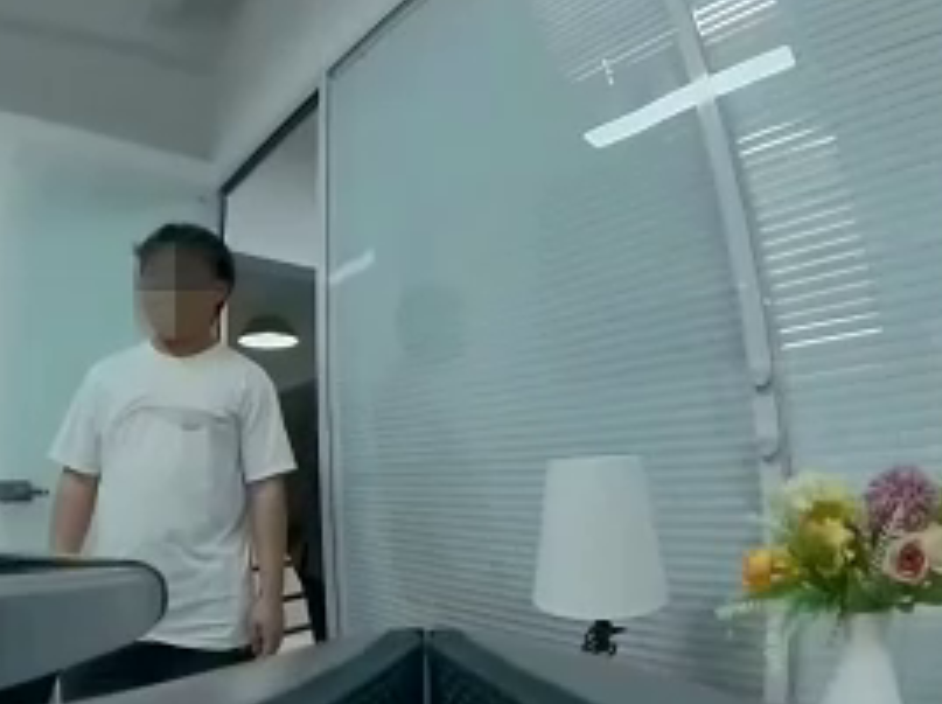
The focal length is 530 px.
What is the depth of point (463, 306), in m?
1.121
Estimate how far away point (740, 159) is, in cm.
71.5
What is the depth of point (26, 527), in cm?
157.2
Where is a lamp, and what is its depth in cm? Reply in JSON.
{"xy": [600, 572], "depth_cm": 53.1}
